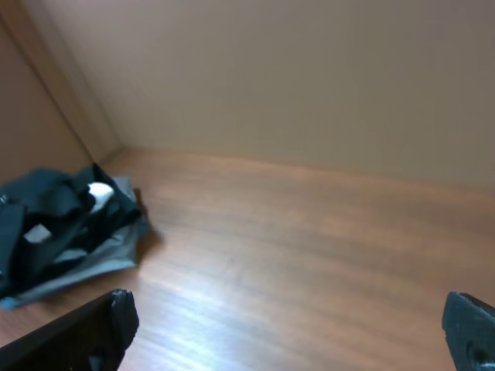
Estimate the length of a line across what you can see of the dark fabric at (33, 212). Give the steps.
Actual size ≈ 18.9 cm
Opposite edges: (18, 179), (61, 272)
Size in the image = √((61 - 18)² + (272 - 179)²) = 102 px
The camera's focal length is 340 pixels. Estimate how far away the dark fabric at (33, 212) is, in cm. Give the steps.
Depth = focal length × actual size / size in the image = 340 × 18.9 / 102 = 63.0 cm
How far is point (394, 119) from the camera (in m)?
0.603
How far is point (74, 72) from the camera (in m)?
0.902
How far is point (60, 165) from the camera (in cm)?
91.5
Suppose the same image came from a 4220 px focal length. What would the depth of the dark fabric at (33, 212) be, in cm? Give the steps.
Depth = focal length × actual size / size in the image = 4220 × 18.9 / 102 = 781.9 cm
